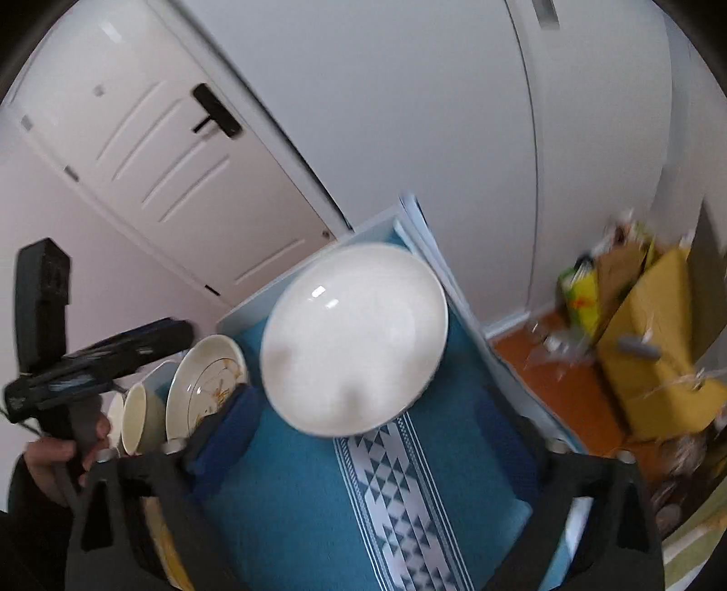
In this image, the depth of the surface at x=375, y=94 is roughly 25.4 centimeters.
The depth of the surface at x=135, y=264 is 93.8 centimeters.
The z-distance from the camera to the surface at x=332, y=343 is 25.1 centimeters.
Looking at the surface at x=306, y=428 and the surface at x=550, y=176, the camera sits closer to the surface at x=306, y=428.
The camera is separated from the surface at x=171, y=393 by 31.4 centimeters.
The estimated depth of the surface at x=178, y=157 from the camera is 77.9 centimeters.
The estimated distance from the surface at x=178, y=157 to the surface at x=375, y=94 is 95.5 centimeters.
